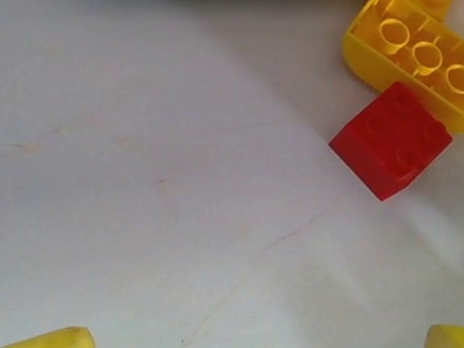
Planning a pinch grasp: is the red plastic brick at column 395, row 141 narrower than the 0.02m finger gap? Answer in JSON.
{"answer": false}
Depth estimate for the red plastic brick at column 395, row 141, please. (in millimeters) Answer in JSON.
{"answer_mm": 185}
